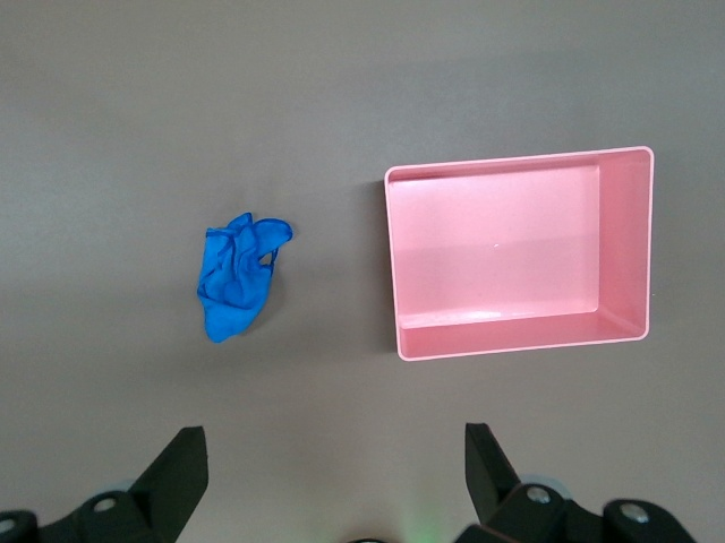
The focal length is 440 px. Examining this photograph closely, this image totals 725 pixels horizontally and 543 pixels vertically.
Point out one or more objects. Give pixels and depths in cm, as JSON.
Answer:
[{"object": "crumpled blue rag", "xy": [241, 275], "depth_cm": 59.0}, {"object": "pink rectangular bin", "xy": [521, 338], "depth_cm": 57.6}]

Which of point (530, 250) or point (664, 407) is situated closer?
point (530, 250)

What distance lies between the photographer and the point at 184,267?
0.62 meters

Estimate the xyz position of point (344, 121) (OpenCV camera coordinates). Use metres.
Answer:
(-0.027, -0.204, 0.588)

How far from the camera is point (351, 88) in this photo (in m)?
0.58

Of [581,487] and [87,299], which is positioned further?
[581,487]

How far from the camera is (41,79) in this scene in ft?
1.88

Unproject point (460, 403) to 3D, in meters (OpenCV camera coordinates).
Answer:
(0.144, 0.197, 0.664)

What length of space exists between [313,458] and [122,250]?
0.42 meters

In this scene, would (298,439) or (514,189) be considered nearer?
(514,189)

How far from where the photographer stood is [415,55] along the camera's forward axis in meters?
0.57

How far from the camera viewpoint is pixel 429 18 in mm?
566

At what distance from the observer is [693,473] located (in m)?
0.69

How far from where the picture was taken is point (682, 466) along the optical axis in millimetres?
690

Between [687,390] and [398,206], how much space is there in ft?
1.73

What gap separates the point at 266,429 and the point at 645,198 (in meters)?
0.61

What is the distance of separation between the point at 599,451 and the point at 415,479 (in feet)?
0.96

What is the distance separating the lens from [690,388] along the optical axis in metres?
0.67
